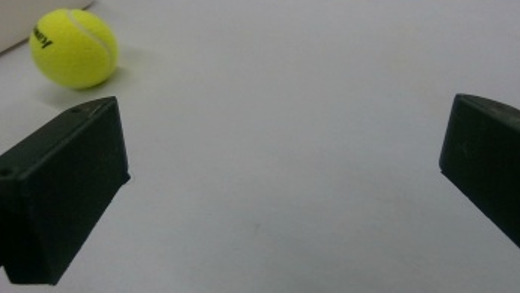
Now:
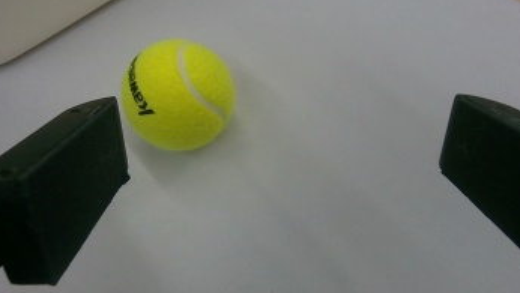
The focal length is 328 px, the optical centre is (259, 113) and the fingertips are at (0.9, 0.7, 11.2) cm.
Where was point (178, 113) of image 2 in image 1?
[70, 39]
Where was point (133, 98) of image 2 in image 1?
[37, 39]
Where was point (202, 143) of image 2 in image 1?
[97, 76]
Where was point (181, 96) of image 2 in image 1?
[71, 28]
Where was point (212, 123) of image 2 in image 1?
[98, 51]
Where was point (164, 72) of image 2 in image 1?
[58, 18]
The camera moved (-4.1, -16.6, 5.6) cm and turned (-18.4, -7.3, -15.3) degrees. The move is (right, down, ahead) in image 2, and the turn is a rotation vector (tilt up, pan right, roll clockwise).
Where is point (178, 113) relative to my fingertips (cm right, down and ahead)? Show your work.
Same point in image 1: (70, 39)
Lens distortion: small
Corrected for the turn = (70, 39) rotated by (18.4, 7.3, 15.3) degrees = (140, -124)
Shift in y = -124 − 113 = -237 px
Pixels from centre = -124 − 113 = -237 px
Depth = (focal length × move down − pixels from centre × move ahead) / shift = (328 × (-16.6) − (-237) × 5.6) / (-237) = (-5444.8 − (-1327.2)) / (-237) = -4117.6 / (-237) = 17.4 cm
Right of the camera = (x − centre x) × depth / focal length = (178 − 259) × 17.4 / 328 = -4.3 cm
Down from the camera = (y − centre y) × depth / focal length = (113 − 113) × 17.4 / 328 = 0.0 cm
From the fingertips = (right, down, depth) − fingertips = (-4.3, 0.0, 17.4) − (0.9, 0.7, 11.2) = (-5.2, -0.7, 6.2) cm
Between the fingers? no
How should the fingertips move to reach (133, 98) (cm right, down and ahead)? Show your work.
Same point in image 1: (37, 39)
Lens distortion: small
Corrected for the turn = (37, 39) rotated by (18.4, 7.3, 15.3) degrees = (107, -132)
Shift in y = -132 − 98 = -230 px
Pixels from centre = -132 − 113 = -245 px
Depth = (focal length × move down − pixels from centre × move ahead) / shift = (328 × (-16.6) − (-245) × 5.6) / (-230) = (-5444.8 − (-1372)) / (-230) = -4072.8 / (-230) = 17.7 cm
Right of the camera = (x − centre x) × depth / focal length = (133 − 259) × 17.7 / 328 = -6.8 cm
Down from the camera = (y − centre y) × depth / focal length = (98 − 113) × 17.7 / 328 = -0.8 cm
From the fingertips = (right, down, depth) − fingertips = (-6.8, -0.8, 17.7) − (0.9, 0.7, 11.2) = (-7.7, -1.5, 6.5) cm
Between the fingers? no
